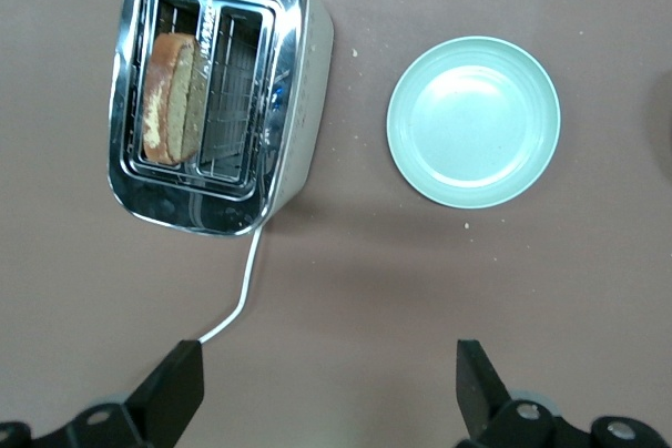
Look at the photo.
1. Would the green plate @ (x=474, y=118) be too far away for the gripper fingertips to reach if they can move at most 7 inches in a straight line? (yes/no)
yes
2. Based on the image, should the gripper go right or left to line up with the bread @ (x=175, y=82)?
left
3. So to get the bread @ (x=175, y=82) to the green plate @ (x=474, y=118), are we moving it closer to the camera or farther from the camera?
farther
